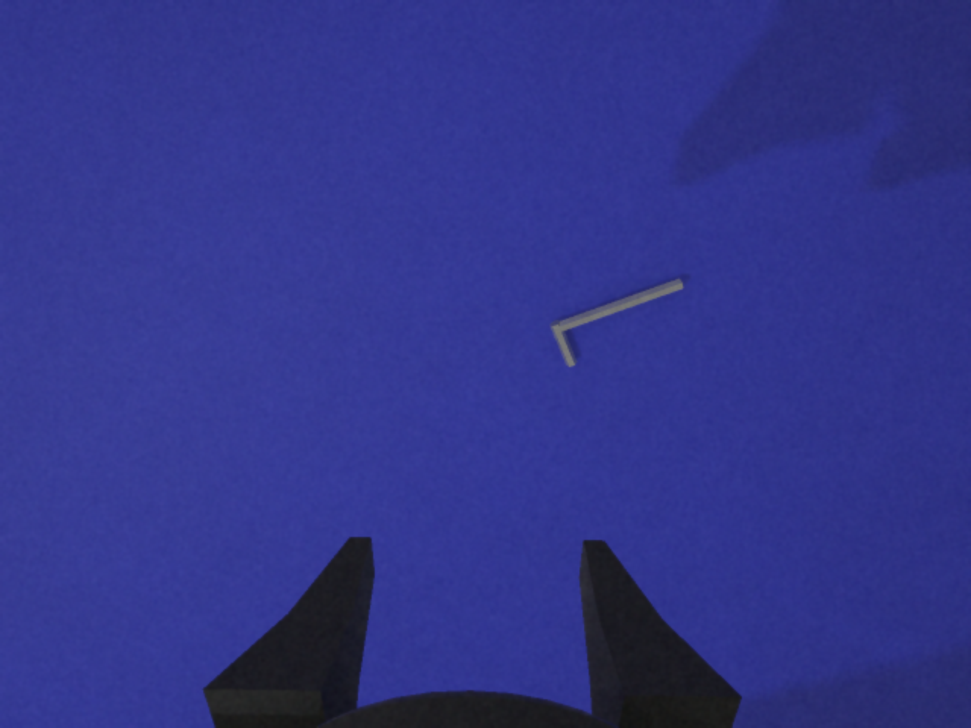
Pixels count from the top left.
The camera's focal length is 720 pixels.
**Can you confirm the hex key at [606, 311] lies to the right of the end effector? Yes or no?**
Yes.

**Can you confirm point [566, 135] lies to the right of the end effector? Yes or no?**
Yes.

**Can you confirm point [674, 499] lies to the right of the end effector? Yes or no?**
Yes.

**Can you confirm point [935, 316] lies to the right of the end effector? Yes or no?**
Yes.

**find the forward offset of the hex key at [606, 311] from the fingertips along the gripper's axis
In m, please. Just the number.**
0.088

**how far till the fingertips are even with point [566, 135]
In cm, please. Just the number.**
9.3

